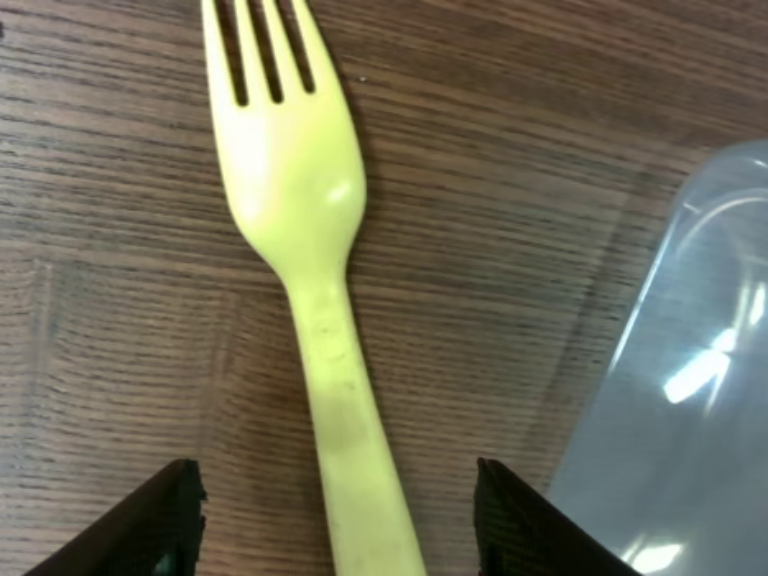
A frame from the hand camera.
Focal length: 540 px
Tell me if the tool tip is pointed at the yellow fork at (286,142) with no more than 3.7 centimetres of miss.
no

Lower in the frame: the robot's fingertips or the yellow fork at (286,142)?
the robot's fingertips

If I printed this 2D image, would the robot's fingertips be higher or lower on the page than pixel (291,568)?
higher

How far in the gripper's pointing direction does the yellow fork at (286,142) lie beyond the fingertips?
35 millimetres

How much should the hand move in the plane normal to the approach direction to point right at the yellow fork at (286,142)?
left 10 millimetres, up 54 millimetres

